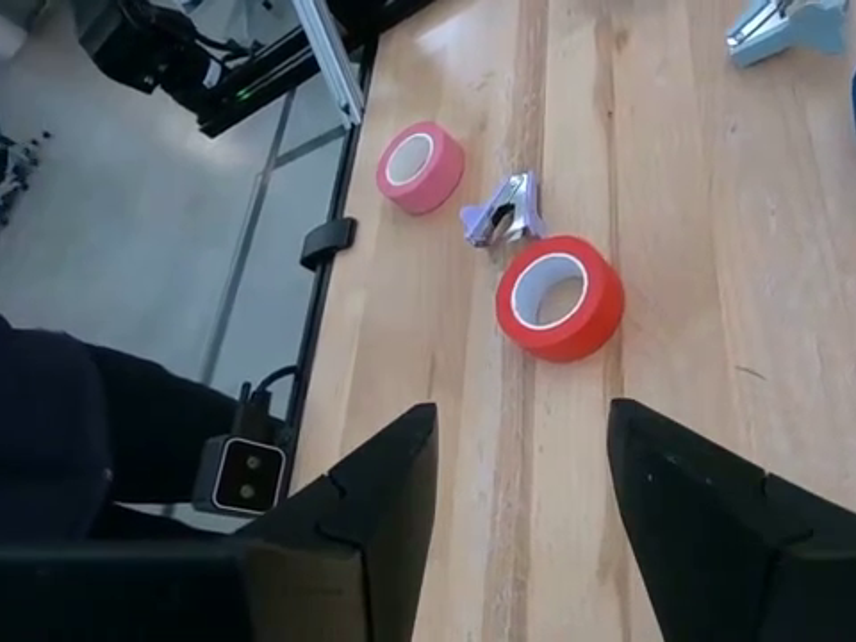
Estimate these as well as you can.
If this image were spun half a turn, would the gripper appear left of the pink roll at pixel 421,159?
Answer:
yes
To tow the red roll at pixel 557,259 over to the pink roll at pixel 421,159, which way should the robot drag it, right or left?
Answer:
left
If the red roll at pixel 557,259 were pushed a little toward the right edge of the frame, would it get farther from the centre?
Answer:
yes
